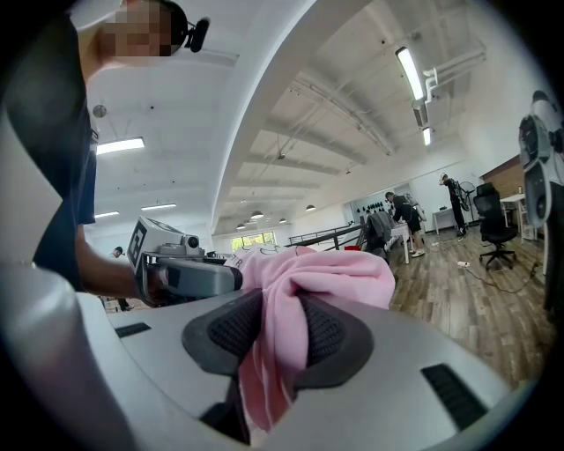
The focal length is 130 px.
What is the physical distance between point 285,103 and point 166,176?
394.7cm

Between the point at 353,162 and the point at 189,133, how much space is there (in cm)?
554.4

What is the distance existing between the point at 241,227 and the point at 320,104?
5.18 meters

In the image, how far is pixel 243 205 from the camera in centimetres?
595.1

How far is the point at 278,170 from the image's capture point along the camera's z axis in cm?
472.2

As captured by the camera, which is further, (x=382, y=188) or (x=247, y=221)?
(x=247, y=221)

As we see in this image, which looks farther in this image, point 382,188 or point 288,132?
point 382,188

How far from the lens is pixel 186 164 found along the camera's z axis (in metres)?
3.13

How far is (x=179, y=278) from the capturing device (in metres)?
0.12

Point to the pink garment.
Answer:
(282, 343)

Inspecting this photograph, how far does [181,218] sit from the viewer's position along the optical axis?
14.884 ft

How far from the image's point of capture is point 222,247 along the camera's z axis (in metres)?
5.30

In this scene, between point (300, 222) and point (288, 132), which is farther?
point (300, 222)

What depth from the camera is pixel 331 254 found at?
0.10 meters

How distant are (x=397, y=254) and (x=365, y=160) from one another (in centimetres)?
381.9

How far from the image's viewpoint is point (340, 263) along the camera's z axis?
102mm

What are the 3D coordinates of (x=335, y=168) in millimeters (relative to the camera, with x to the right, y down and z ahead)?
(2341, -2405, 5275)

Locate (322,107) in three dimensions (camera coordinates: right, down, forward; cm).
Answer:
(88.2, -245.6, 220.7)
